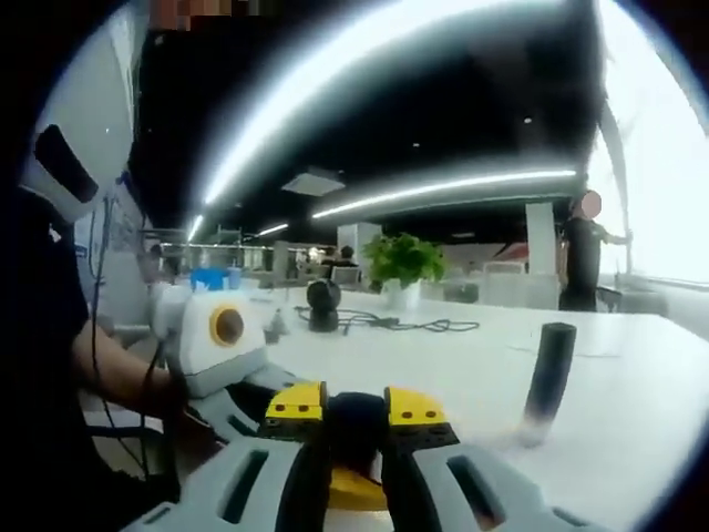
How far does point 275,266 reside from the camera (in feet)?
16.73

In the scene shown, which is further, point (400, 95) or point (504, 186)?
point (504, 186)

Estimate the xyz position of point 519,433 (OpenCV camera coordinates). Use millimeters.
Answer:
(163, 171, 163)

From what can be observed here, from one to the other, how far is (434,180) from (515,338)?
3.65m

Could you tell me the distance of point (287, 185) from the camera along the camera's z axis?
3.72 m

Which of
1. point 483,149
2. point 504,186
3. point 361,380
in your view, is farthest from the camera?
point 504,186

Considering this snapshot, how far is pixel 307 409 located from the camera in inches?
2.98

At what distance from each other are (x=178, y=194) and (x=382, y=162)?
13.022 feet

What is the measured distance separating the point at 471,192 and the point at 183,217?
595.0 centimetres

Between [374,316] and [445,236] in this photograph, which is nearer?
[374,316]

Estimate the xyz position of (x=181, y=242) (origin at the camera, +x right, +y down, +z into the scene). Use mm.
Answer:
(-4032, -670, 3928)

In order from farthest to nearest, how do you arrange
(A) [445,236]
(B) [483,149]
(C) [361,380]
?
(A) [445,236] → (B) [483,149] → (C) [361,380]

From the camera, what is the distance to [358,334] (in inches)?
22.91

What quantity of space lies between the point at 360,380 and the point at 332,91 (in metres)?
2.44

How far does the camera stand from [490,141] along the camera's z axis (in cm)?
234.8

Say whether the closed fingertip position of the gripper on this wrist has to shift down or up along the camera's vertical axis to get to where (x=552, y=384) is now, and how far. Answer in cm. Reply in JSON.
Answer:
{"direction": "down", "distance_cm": 4.2}

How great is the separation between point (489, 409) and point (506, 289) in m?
1.48

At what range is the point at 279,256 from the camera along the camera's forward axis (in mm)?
5156

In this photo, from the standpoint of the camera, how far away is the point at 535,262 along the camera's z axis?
368.7cm

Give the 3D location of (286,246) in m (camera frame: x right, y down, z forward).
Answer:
(-1.829, -0.606, 5.195)

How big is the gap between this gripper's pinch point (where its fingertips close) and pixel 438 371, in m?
0.28

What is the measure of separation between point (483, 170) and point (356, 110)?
2.17 m

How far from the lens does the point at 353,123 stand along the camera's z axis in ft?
7.60

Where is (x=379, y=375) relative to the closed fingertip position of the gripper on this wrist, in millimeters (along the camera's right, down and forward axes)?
(11, 109, 223)

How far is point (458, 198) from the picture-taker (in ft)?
12.97

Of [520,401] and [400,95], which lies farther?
[400,95]

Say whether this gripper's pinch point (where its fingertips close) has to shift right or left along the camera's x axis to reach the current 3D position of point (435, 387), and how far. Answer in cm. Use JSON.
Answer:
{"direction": "right", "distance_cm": 9.1}
